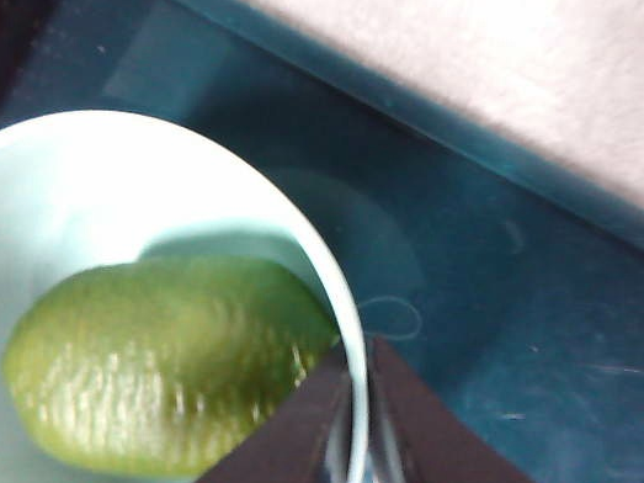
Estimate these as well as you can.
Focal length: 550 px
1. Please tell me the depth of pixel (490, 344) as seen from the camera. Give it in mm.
Looks like 160 millimetres.
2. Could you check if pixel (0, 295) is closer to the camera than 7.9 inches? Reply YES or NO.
YES.
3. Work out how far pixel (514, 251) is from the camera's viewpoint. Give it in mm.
Looks like 158 millimetres.
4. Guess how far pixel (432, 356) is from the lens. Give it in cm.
Roughly 16.5 centimetres from the viewpoint.
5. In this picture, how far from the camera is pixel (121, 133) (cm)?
12.7 centimetres from the camera.
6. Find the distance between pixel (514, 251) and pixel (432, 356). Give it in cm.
Somewhere around 3.9 centimetres.
